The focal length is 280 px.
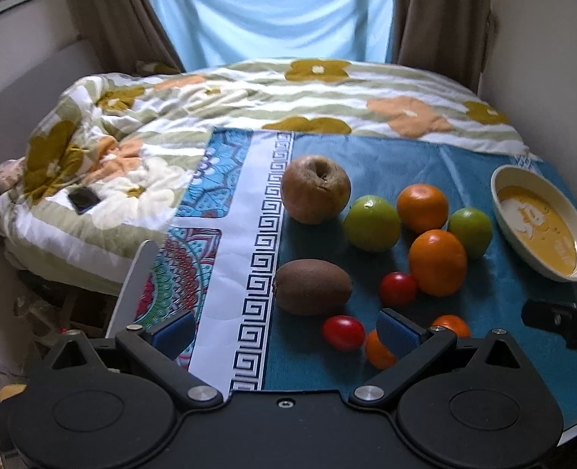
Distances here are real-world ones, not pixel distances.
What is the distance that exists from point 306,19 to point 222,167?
1.385 meters

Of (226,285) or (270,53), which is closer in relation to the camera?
(226,285)

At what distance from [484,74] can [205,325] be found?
171.2cm

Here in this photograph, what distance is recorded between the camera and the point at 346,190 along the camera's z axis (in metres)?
0.274

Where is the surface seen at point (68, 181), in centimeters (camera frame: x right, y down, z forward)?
(-70.8, -18.2, 69.6)

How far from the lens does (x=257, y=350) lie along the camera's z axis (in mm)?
223

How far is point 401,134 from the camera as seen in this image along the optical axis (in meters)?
0.764

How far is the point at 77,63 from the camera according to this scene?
3.134ft

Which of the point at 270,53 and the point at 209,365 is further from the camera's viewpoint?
the point at 270,53

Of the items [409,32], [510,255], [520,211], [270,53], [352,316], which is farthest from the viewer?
[270,53]

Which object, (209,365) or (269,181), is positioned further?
(269,181)

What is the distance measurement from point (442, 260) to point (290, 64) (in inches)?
47.34

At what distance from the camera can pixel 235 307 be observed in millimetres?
249

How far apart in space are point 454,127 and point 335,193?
2.658 ft

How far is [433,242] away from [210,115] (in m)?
0.870

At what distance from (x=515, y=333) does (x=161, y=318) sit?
35.6 cm

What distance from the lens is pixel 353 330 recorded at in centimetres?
20.6

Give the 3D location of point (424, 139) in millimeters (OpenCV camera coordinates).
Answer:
(411, -292, 752)

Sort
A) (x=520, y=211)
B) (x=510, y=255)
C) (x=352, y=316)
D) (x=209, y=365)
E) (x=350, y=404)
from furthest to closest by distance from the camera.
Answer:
(x=520, y=211) > (x=510, y=255) > (x=352, y=316) > (x=209, y=365) > (x=350, y=404)

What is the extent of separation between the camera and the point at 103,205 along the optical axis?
625 mm

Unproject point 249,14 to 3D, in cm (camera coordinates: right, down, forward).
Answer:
(-21.0, -120.9, 119.4)

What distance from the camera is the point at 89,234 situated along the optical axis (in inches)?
22.25

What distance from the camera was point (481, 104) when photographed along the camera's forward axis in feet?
2.980
